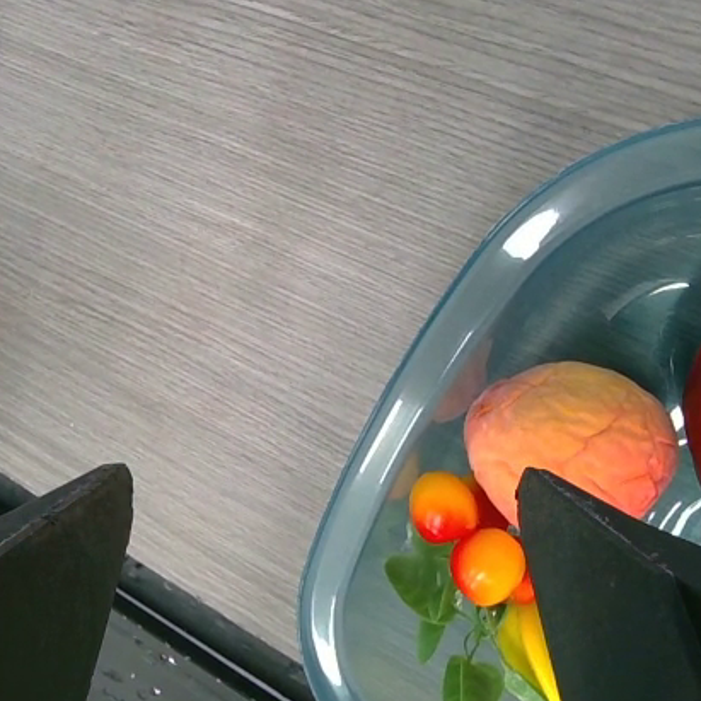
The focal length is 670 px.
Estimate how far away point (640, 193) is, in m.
0.17
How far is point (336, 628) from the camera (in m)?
0.24
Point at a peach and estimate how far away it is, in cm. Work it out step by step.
Pixel: (575, 420)
Edge pixels: (466, 447), (674, 435)
Apparent size = sqrt((674 - 466)^2 + (447 - 435)^2) = 208 px
True size ≈ 6.4 cm
Depth = focal length * true size / apparent size = 670 * 6.4 / 208 = 20.6 cm
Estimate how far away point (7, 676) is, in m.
0.09
